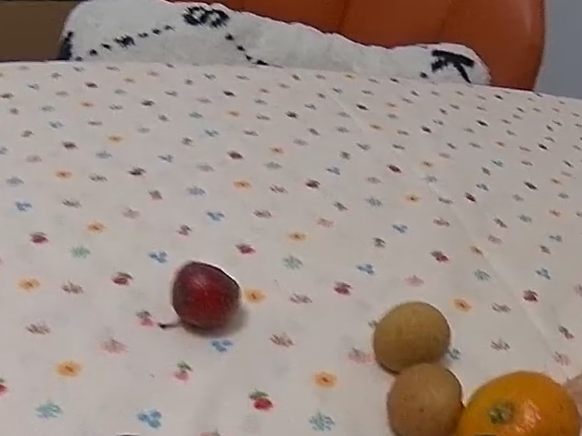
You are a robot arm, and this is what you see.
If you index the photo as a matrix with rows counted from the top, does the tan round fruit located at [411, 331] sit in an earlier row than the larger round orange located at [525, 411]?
yes
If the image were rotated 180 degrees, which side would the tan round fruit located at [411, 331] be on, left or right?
left
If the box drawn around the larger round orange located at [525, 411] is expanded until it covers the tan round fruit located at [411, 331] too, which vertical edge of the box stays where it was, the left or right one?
right
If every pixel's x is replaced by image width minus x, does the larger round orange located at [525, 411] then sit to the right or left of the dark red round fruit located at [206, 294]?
left
